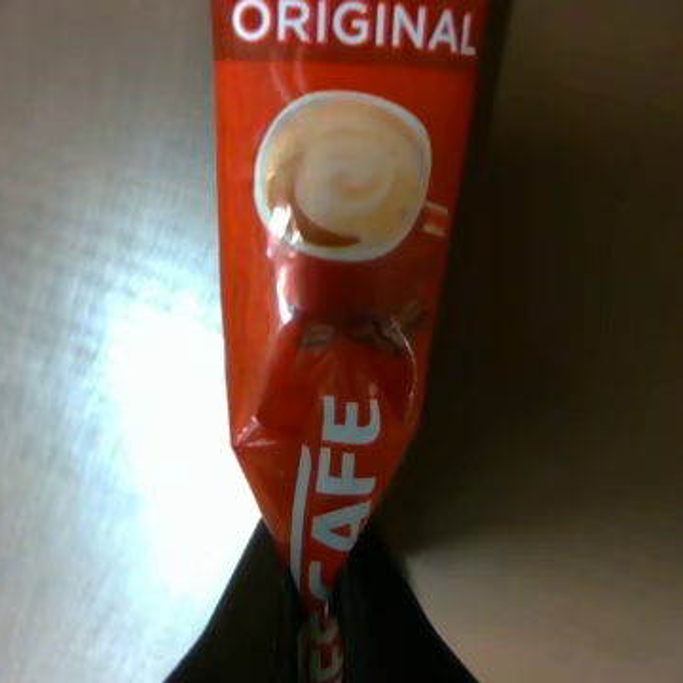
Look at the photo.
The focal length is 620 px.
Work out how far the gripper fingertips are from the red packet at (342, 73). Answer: around 7 cm
